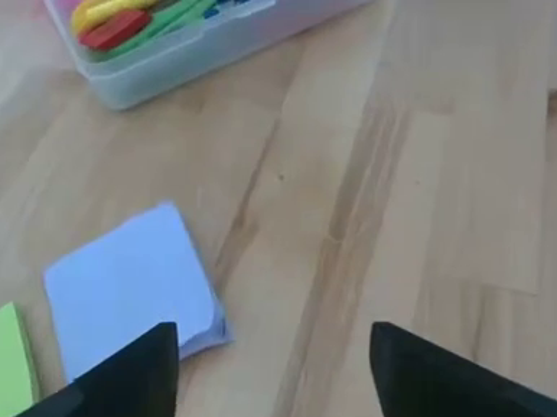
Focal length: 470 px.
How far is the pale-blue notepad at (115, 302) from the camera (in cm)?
22.6
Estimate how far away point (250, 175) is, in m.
0.253
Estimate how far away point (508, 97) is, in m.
0.256
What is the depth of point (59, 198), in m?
0.264
